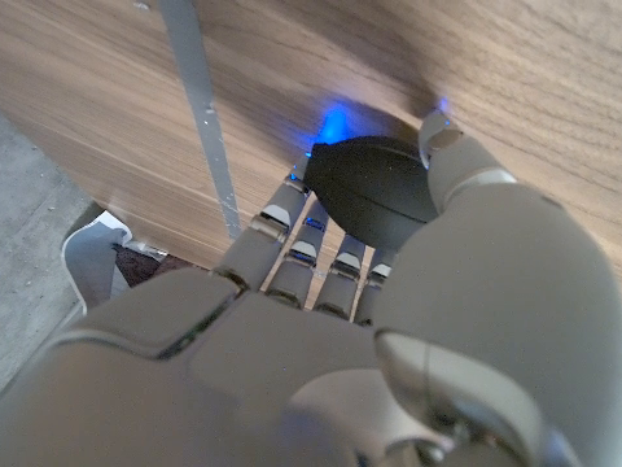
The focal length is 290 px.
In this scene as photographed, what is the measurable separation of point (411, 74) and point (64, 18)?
188 millimetres

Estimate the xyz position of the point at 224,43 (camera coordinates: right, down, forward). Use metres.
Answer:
(-0.040, -0.084, 0.149)

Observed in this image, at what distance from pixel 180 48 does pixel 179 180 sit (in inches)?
6.20

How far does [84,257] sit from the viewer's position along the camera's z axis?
1.675ft

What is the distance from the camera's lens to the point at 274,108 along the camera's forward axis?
0.17 meters

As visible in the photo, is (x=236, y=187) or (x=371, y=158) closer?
(x=371, y=158)

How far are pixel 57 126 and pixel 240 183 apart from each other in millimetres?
178

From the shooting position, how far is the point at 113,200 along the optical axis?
439 mm

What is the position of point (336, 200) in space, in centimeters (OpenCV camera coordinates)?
(1.2, -1.3, 12.9)

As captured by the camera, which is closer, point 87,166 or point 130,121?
point 130,121

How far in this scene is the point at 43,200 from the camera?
421 mm

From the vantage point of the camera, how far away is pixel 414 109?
133 mm

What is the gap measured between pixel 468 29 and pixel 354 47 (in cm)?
4.5

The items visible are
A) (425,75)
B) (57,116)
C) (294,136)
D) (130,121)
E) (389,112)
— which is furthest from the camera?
(57,116)

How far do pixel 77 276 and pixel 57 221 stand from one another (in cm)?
8.0

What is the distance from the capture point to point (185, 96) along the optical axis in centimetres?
19.3

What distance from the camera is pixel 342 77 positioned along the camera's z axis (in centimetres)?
13.6

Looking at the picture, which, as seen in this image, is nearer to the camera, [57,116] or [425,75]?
[425,75]

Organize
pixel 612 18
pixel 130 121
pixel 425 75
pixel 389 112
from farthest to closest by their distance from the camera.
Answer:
1. pixel 130 121
2. pixel 389 112
3. pixel 425 75
4. pixel 612 18

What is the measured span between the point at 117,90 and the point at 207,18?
0.359 ft

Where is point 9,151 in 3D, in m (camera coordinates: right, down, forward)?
(-0.310, -0.079, 0.359)

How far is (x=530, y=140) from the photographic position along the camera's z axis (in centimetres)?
12.0

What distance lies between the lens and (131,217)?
483 millimetres
